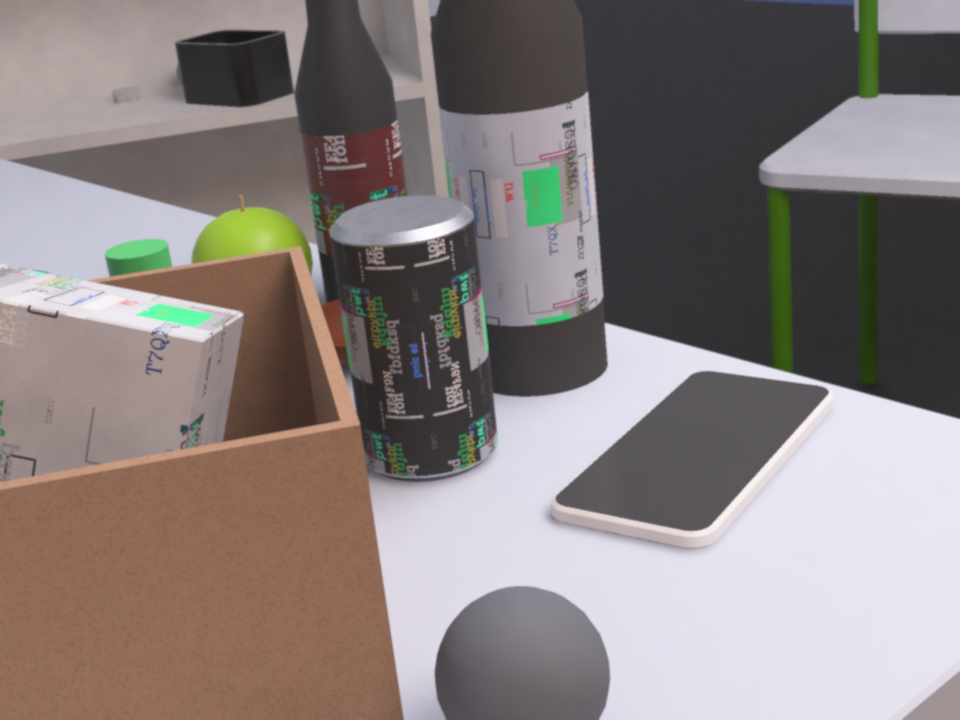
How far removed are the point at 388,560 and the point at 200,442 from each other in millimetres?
133

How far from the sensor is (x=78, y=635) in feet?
1.46

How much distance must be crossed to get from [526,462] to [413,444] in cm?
5.7

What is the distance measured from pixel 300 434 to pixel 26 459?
0.10 meters

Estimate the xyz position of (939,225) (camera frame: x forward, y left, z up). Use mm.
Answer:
(2958, -958, 280)

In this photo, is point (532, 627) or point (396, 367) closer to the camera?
point (532, 627)

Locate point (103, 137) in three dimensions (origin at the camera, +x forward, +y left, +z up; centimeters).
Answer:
(168.5, 44.7, 26.4)

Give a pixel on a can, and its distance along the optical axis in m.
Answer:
[416, 336], 0.633 m

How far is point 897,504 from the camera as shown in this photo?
0.60 m

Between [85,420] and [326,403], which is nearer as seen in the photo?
[85,420]

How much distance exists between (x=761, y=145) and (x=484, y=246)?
122.77 inches

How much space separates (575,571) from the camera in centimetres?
57.6

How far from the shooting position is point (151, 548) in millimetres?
439

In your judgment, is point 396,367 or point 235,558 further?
point 396,367

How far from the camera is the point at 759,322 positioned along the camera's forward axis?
256.0 cm

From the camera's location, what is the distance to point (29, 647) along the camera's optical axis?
0.44 metres

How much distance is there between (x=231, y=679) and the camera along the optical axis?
461 mm

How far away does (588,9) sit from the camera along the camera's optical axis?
611.6 centimetres
